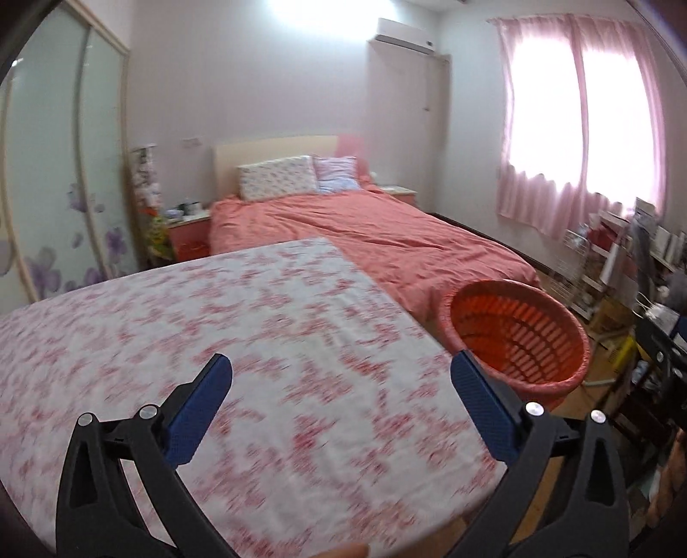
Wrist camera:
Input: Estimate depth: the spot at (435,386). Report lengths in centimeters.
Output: 24.9 centimeters
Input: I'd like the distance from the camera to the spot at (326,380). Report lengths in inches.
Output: 10.2 inches
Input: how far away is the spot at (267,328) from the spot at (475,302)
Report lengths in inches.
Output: 15.0 inches
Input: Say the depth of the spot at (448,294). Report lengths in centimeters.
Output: 41.5 centimeters
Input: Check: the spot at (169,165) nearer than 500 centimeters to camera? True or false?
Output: True
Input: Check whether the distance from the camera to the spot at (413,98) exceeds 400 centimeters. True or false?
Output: False
